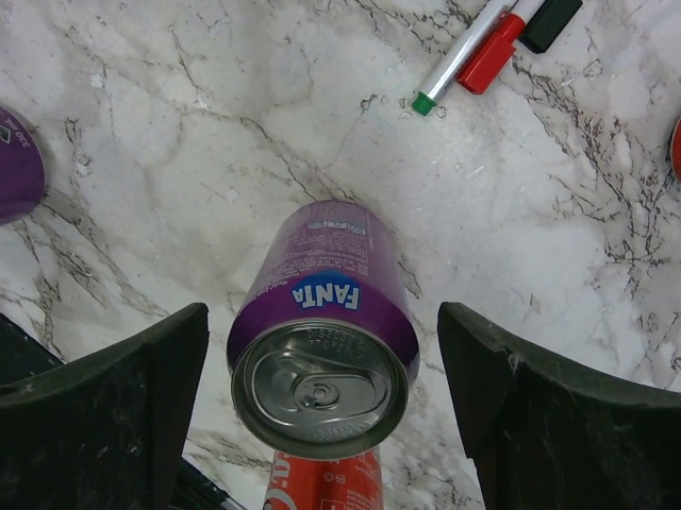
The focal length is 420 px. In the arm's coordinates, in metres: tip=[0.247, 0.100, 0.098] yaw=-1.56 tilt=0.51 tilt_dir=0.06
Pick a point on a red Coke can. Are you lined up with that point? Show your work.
Red Coke can: at (346, 483)
Going straight down, the gripper lands at: (323, 308)
Offset right in the picture ~ 0.008 m
Offset up in the picture ~ -0.111 m
Picture right, in the arm's axes = (cos(yaw), sin(yaw)) = (cos(-1.56), sin(-1.56)) = (0.011, -1.000)
Picture up, in the arm's axes = (-sin(yaw), cos(yaw)) = (1.000, 0.011)
Move = offset right * picture right + offset up * picture up = 0.008 * (0.011, -1.000) + (-0.111) * (1.000, 0.011) = (-0.111, -0.009) m
Goal = tip + move = (0.247, 0.100) + (-0.111, -0.009) = (0.136, 0.091) m
Distance to move = sqrt((-0.111)**2 + (-0.009)**2) = 0.111 m
Lined up (within 0.02 m)? 0.111 >= 0.02, so no
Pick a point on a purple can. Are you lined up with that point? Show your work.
Purple can: at (322, 345)
Going straight down, the gripper lands at: (323, 308)
Offset right in the picture ~ 0.001 m
Offset up in the picture ~ 0.003 m
Picture right, in the arm's axes = (cos(yaw), sin(yaw)) = (cos(-1.56), sin(-1.56)) = (0.011, -1.000)
Picture up, in the arm's axes = (-sin(yaw), cos(yaw)) = (1.000, 0.011)
Move = offset right * picture right + offset up * picture up = 0.001 * (0.011, -1.000) + 0.003 * (1.000, 0.011) = (0.003, -0.001) m
Goal = tip + move = (0.247, 0.100) + (0.003, -0.001) = (0.250, 0.099) m
Distance to move = sqrt(0.003**2 + (-0.001)**2) = 0.003 m
Lined up (within 0.02 m)? 0.003 < 0.02, so yes
